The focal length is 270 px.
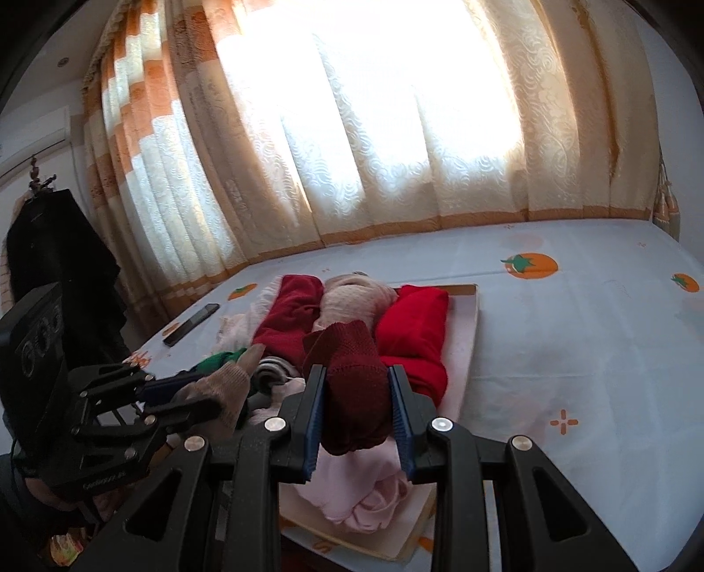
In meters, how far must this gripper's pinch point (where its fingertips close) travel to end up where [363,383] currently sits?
0.01

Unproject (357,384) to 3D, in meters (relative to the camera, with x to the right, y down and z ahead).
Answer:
(0.001, 0.036, 0.114)

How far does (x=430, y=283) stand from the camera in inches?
13.90

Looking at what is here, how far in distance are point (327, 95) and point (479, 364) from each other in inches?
21.83

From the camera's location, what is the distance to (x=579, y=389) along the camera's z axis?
14.0cm

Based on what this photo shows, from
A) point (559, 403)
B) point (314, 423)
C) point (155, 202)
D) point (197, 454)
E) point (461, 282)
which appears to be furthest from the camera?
point (155, 202)

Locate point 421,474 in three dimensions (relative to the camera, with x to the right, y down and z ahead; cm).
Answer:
(2.0, 5.2, 6.8)

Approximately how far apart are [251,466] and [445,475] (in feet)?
0.18

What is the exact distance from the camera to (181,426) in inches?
5.14

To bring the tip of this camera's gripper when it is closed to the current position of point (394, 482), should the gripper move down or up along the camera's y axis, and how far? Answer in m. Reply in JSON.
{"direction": "down", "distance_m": 0.063}

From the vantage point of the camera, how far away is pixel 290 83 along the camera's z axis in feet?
1.44

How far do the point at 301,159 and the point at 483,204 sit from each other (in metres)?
0.41

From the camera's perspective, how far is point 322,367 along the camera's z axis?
0.403ft

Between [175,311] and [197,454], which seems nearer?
[197,454]

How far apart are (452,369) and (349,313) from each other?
0.10 m

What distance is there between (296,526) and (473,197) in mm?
550

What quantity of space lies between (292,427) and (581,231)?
1.644 ft

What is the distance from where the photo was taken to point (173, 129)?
0.63 m

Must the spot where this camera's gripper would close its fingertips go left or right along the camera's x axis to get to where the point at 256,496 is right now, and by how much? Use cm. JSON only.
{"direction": "left", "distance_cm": 2.5}

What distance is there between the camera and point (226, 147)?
597 mm

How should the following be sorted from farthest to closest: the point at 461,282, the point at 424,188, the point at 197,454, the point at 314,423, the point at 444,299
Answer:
the point at 424,188 → the point at 461,282 → the point at 444,299 → the point at 314,423 → the point at 197,454

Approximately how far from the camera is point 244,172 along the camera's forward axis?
0.63 m

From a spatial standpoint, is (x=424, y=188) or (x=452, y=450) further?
(x=424, y=188)

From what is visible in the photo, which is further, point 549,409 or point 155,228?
point 155,228

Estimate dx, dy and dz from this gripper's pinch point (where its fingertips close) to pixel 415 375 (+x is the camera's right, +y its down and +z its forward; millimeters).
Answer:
(38, 10, 37)

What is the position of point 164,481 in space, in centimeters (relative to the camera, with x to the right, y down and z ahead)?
(-5.4, 5.1, 5.0)

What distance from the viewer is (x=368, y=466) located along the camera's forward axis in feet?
0.42
